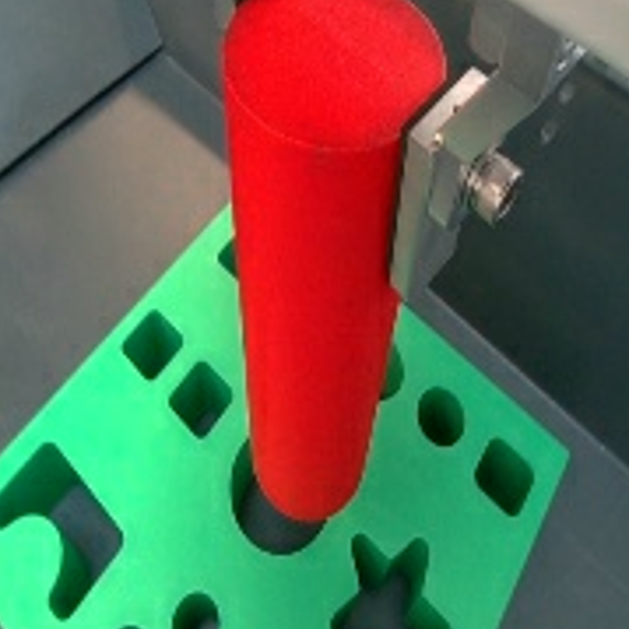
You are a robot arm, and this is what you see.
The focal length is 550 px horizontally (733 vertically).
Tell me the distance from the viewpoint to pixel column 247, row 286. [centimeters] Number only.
16

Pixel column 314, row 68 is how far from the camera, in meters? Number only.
0.13

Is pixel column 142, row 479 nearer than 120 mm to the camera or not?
No.

